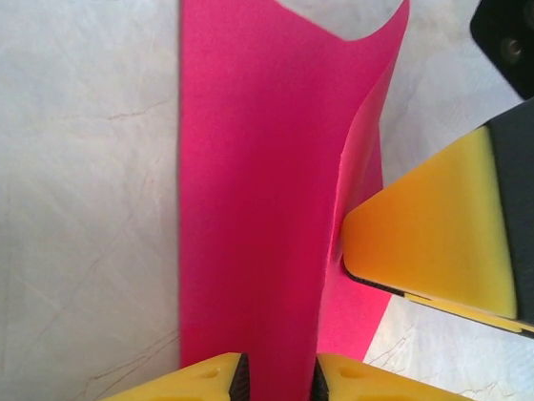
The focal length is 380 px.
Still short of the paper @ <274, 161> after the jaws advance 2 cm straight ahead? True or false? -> true
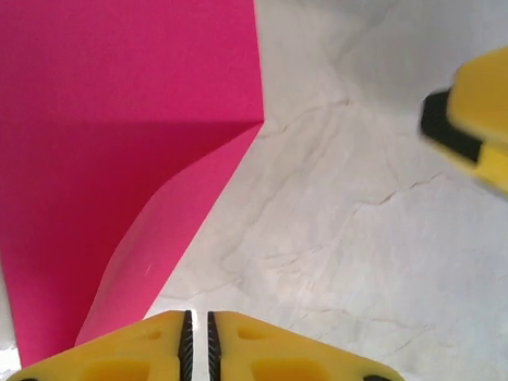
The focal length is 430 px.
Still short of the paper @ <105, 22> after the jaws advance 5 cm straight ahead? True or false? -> true
